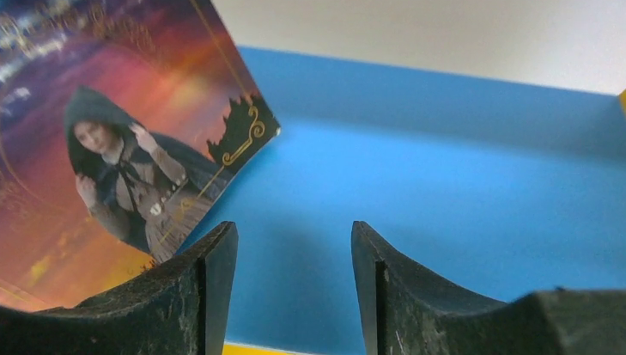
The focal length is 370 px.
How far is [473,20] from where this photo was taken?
33.4 cm

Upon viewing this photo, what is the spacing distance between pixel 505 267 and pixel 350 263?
0.08 meters

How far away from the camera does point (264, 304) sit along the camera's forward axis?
0.18 m

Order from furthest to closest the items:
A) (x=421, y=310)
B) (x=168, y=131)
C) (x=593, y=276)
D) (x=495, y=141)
1. (x=495, y=141)
2. (x=593, y=276)
3. (x=168, y=131)
4. (x=421, y=310)

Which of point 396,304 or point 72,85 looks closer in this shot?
point 396,304

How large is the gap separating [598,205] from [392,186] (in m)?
0.12

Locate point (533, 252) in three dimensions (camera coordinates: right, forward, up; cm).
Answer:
(12.2, 20.4, -4.1)

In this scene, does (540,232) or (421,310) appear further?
(540,232)

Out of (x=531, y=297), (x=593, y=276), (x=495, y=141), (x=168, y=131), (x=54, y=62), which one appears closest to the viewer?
(x=531, y=297)

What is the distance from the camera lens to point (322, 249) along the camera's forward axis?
0.20 m

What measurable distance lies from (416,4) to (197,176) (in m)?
0.26

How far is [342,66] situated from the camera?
0.884 ft

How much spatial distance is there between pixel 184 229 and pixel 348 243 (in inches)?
3.35

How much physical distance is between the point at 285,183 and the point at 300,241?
0.121 feet

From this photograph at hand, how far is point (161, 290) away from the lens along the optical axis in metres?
0.08

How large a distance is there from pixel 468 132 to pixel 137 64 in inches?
7.82

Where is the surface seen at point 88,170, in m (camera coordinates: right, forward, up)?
(-0.088, 0.143, 0.003)

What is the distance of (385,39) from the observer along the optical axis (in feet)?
1.18

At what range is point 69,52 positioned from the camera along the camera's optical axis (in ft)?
0.43

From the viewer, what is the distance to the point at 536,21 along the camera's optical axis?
0.33 metres

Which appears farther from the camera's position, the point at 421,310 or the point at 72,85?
the point at 72,85

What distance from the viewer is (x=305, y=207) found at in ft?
0.69

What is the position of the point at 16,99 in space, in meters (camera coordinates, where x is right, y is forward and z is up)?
(-0.098, 0.121, 0.026)
